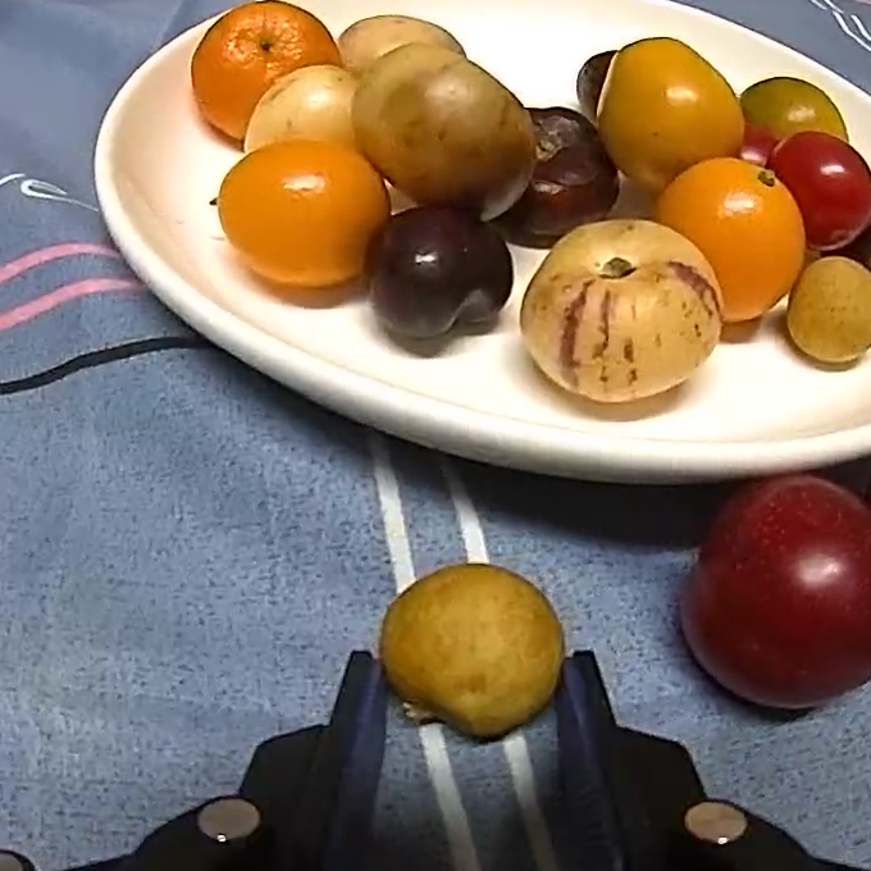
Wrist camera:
How far is the white oval plate from me, looking through this camera? Answer in inches.
=> The range from the camera to the white oval plate is 6.7 in.
What depth does the camera see the tan round fruit at (470, 644) at? Answer in inches.
=> Relative to the camera, the tan round fruit at (470, 644) sits at a depth of 4.5 in.
Give me the depth of the pale yellow fruit at (314, 101). Answer in inches.
=> The pale yellow fruit at (314, 101) is at a depth of 6.9 in.
Ignore everything else; how wide is the tan round fruit at (470, 644)? Answer in inches.
=> The width across the tan round fruit at (470, 644) works out to 1.1 in.
